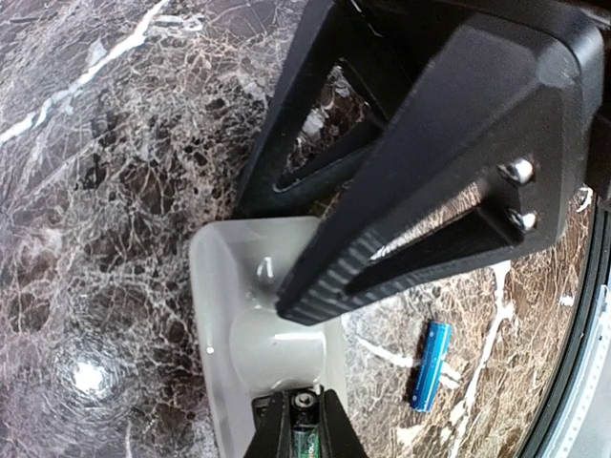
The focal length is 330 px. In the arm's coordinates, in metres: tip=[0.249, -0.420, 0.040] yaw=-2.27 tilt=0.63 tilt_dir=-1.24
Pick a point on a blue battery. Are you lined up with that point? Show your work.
Blue battery: pixel (440, 331)
Where the gripper would land if it went straight down: (305, 403)
Gap right in the image: about 0.071 m
Gap up in the image: about 0.012 m
Image right, in the arm's axes = (cos(yaw), sin(yaw)) = (cos(-2.27), sin(-2.27)) = (-0.644, -0.765)
Image up, in the arm's axes = (-sin(yaw), cos(yaw)) = (0.765, -0.644)
Move = gap right * image right + gap up * image up = 0.071 * (-0.644, -0.765) + 0.012 * (0.765, -0.644) = (-0.037, -0.062) m
New position = tip + move = (0.249, -0.420) + (-0.037, -0.062) = (0.212, -0.482) m
Distance to move = sqrt((-0.037)^2 + (-0.062)^2) = 0.072 m
Lined up (within 0.02 m)? 0.072 >= 0.02, so no
